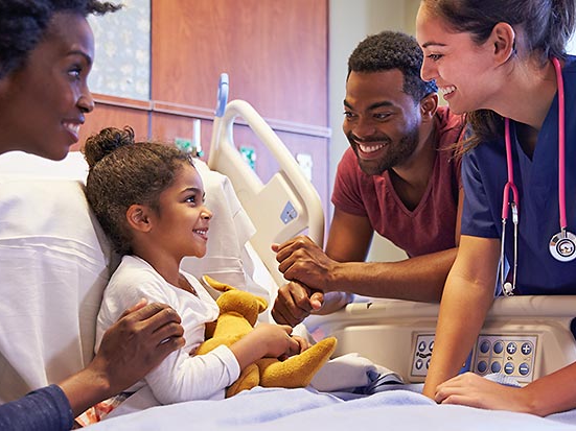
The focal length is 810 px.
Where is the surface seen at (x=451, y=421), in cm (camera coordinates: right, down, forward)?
(23, 29, 114)

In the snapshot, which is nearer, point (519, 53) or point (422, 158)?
point (519, 53)

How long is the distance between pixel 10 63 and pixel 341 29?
4199 mm

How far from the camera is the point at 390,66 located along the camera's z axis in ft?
7.34

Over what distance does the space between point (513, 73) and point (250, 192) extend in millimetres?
1117

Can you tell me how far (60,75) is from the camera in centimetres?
123

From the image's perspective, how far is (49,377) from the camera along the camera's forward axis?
4.75 ft

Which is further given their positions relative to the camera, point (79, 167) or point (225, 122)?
point (225, 122)

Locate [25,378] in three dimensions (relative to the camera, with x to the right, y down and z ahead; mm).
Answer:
(-450, 280, 1408)

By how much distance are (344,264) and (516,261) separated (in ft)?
1.59

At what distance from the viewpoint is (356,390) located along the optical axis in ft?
5.85

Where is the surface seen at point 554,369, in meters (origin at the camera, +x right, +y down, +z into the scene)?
(0.53, 0.31, 1.61)

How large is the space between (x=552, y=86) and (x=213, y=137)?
124cm

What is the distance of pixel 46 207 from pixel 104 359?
34 cm

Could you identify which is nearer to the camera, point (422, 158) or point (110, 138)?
point (110, 138)

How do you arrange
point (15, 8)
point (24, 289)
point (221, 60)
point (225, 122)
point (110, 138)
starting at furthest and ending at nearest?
point (221, 60) → point (225, 122) → point (110, 138) → point (24, 289) → point (15, 8)

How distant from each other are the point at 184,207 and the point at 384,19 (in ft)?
13.1

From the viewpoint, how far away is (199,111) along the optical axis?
4378 millimetres

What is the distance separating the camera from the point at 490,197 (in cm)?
171

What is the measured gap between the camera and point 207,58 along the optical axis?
446 centimetres

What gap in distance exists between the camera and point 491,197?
5.59 feet

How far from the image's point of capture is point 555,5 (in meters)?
1.61

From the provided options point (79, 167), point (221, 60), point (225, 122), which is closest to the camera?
point (79, 167)
